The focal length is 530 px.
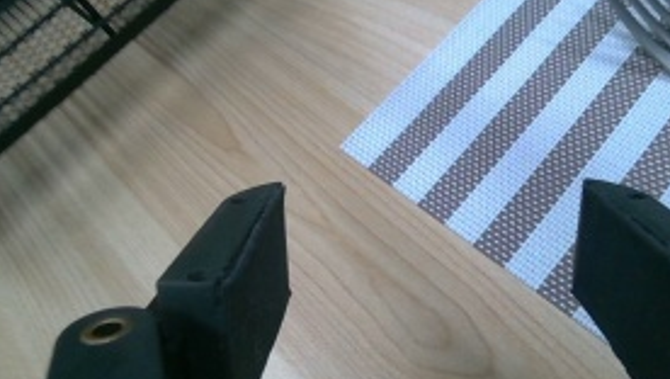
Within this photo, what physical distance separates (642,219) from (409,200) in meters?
0.093

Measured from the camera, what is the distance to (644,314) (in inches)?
2.95

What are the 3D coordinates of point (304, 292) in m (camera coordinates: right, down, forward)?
(-0.009, 0.032, 0.165)

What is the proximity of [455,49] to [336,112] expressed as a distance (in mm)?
50

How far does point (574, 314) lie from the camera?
0.448 feet

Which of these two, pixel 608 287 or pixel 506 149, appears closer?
pixel 608 287

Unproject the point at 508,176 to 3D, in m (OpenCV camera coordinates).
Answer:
(0.055, -0.004, 0.161)

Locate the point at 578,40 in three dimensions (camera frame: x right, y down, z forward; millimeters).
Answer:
(85, -52, 176)

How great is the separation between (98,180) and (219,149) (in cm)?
5.1

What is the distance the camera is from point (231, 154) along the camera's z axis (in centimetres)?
20.0

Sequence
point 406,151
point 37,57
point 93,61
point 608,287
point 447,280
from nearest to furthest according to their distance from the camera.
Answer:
point 608,287 < point 447,280 < point 406,151 < point 93,61 < point 37,57

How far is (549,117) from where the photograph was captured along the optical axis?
6.52 inches

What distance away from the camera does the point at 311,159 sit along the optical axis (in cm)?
18.8

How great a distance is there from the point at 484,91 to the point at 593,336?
0.088 m

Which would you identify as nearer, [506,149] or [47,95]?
[506,149]

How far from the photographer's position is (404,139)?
0.589 ft

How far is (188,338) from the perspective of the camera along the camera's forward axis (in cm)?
7.1

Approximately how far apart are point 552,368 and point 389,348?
4.4 centimetres

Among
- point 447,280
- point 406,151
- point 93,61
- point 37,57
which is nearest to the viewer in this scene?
point 447,280

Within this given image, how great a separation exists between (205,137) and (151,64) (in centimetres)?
5.5

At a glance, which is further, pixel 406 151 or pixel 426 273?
pixel 406 151

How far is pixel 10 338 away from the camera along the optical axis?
19.2 cm

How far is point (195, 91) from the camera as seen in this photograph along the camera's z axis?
222 millimetres
